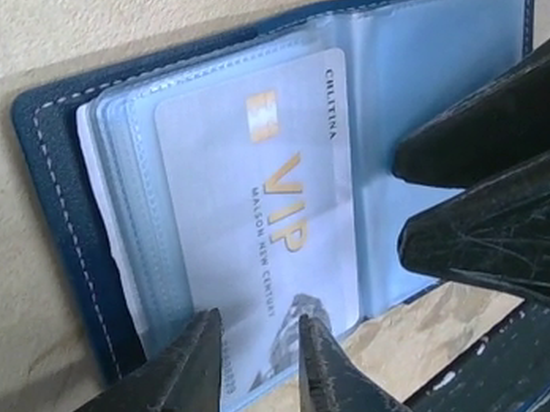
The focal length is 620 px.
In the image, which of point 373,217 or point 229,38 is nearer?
point 229,38

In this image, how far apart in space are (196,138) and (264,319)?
55mm

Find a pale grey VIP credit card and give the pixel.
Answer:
(258,196)

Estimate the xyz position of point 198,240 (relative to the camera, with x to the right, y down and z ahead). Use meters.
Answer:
(-0.018, 0.008, 0.144)

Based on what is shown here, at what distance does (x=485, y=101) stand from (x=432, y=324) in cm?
10.7

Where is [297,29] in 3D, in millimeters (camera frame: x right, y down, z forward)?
(6, -43, 150)

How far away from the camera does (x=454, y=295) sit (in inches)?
9.65

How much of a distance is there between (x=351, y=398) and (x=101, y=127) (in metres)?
0.071

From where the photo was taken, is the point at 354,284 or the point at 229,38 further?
the point at 354,284

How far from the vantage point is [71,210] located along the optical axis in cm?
12.7

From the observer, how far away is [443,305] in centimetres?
24.2

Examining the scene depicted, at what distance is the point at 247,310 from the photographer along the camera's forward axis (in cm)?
15.9

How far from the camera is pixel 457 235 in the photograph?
14.0cm

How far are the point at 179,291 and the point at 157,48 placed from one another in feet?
0.181

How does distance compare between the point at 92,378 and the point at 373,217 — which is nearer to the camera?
the point at 92,378

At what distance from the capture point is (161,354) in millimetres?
114

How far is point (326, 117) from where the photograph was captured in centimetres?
15.8

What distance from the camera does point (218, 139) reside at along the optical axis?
14.0cm
